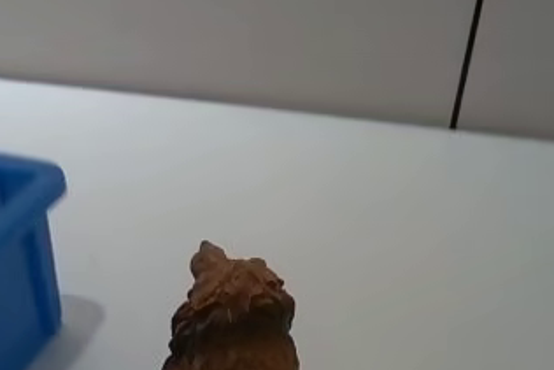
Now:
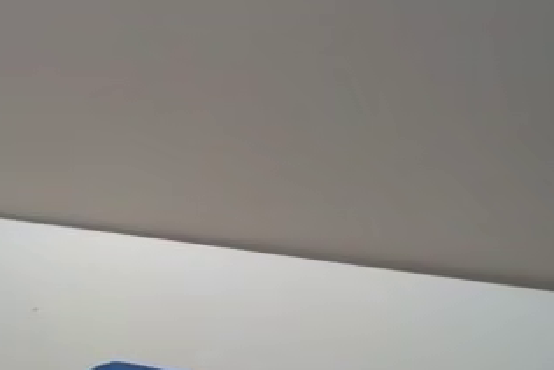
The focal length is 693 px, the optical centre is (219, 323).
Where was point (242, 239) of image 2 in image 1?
out of view
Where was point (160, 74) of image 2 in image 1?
out of view
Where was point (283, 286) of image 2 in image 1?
out of view
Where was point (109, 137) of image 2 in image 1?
out of view
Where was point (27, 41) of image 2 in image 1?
out of view
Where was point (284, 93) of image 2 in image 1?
out of view
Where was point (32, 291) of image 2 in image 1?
out of view
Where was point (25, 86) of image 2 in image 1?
out of view
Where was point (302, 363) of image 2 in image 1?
out of view
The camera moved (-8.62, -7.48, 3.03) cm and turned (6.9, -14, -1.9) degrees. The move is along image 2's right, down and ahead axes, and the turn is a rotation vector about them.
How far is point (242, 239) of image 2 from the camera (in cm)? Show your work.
Match in image 1: out of view, so can't triangulate
Depth ≈ 58.8 cm
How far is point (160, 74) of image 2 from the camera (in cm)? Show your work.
Match in image 1: out of view, so can't triangulate
Depth ≈ 54.0 cm
